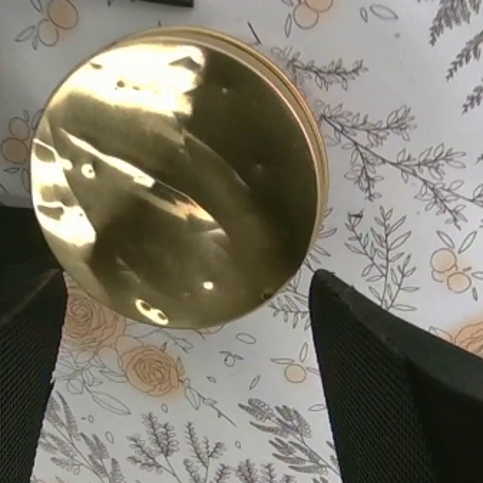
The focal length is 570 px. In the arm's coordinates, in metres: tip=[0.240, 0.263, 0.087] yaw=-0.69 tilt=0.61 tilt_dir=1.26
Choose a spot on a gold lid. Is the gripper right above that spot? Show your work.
Gold lid: pixel (179, 159)
Going straight down, the gripper lands at: (193, 269)
Offset right in the picture ≈ -0.004 m
Offset up in the picture ≈ 0.030 m
Picture right, in the arm's axes = (cos(yaw), sin(yaw)) = (cos(-0.69), sin(-0.69)) = (0.771, -0.637)
Picture up, in the arm's axes = (-sin(yaw), cos(yaw)) = (0.637, 0.771)
Move = offset right × picture right + offset up × picture up = -0.004 × (0.771, -0.637) + 0.030 × (0.637, 0.771) = (0.016, 0.026) m
New position = tip + move = (0.240, 0.263) + (0.016, 0.026) = (0.256, 0.289) m
Distance to move = √(0.016² + 0.026²) = 0.031 m
Lined up (within 0.02 m)? 0.031 ≥ 0.02, so no
